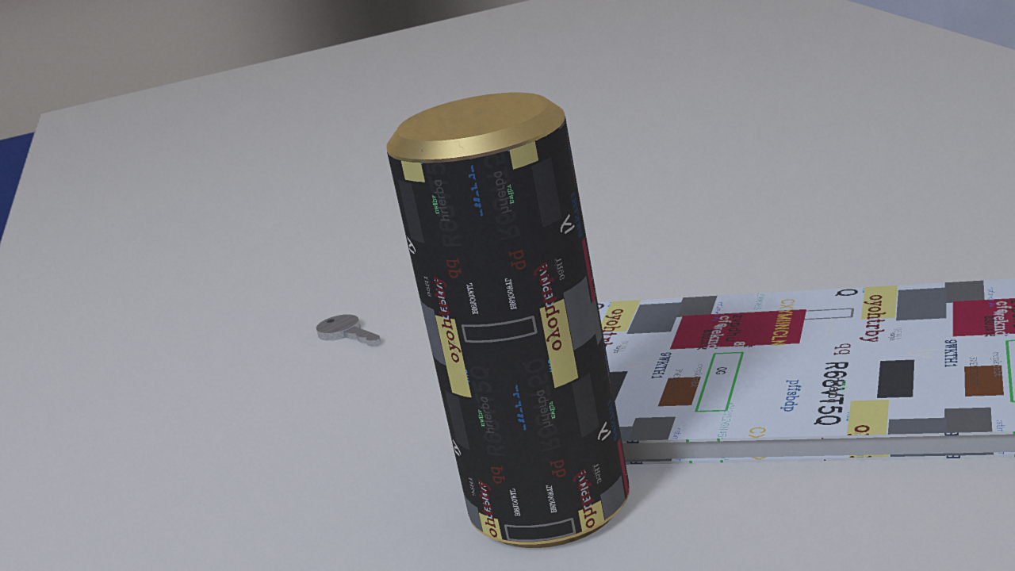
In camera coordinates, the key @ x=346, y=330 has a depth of 62.6 cm.
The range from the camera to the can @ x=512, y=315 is 40.6 cm.
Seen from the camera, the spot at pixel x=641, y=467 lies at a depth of 47.4 cm.
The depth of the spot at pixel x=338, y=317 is 64.0 cm.
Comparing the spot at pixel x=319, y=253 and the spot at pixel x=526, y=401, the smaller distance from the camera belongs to the spot at pixel x=526, y=401.
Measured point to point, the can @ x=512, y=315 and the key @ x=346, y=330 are 23.2 cm apart.
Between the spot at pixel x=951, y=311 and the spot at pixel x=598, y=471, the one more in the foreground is the spot at pixel x=598, y=471.
